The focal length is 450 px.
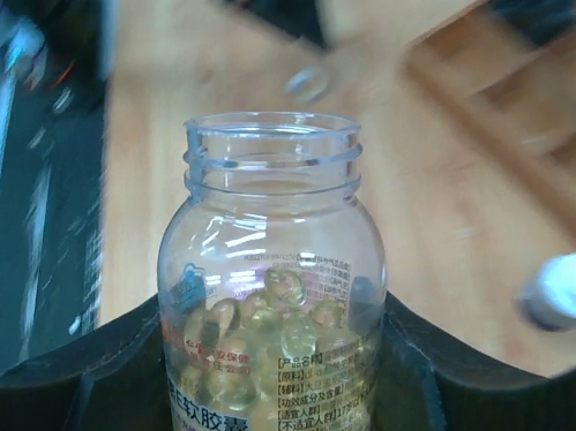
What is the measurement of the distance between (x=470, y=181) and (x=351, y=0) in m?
0.29

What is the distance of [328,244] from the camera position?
0.08m

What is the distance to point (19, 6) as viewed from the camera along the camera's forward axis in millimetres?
447

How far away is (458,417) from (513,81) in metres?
0.49

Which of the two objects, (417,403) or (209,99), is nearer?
(417,403)

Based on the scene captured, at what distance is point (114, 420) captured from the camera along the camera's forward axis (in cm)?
7.8

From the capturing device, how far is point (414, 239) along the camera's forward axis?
1.409 feet

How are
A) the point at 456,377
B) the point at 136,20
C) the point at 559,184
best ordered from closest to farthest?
the point at 456,377
the point at 559,184
the point at 136,20

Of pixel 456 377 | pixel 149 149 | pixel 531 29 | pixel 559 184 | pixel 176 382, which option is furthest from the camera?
pixel 149 149

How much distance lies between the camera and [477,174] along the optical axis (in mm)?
452

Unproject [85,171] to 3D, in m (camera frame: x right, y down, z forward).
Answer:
(-0.221, -0.049, 0.497)

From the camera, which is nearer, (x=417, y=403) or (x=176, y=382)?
(x=417, y=403)

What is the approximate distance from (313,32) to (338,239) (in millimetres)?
335

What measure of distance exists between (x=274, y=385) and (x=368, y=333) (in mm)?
23

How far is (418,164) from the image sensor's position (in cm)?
46.4

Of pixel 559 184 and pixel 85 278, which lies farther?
pixel 85 278

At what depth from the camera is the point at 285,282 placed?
8.1 centimetres

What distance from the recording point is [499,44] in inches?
18.22

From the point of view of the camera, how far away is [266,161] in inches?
3.07

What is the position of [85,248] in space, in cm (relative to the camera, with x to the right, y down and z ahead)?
(-20.5, 3.4, 45.7)

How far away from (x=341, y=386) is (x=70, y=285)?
0.42 meters

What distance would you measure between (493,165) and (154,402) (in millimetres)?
426

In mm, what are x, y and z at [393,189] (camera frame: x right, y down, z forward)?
(107, -26, 454)
